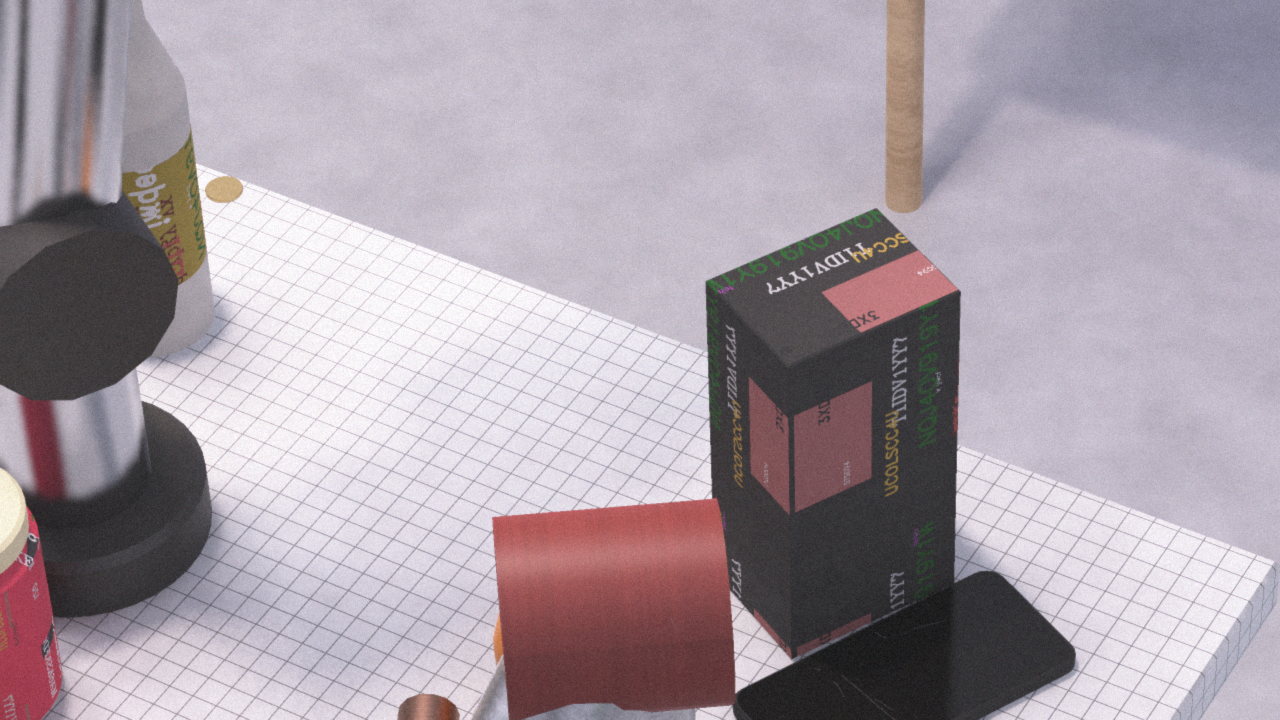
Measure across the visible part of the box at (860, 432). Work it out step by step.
Physical span ≈ 10.7 cm
Endpoints: (710, 437), (957, 429)
Span in pixels = √((957 - 710)² + (437 - 429)²) = 247 px
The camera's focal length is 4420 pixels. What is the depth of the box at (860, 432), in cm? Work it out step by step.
Distance = focal length · physical span / span in pixels = 4420 · 10.7 / 247 = 191.5 cm
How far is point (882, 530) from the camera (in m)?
1.921
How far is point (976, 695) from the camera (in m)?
1.910
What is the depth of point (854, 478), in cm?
188.9
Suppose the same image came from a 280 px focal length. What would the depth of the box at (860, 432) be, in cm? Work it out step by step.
Distance = focal length · physical span / span in pixels = 280 · 10.7 / 247 = 12.1 cm
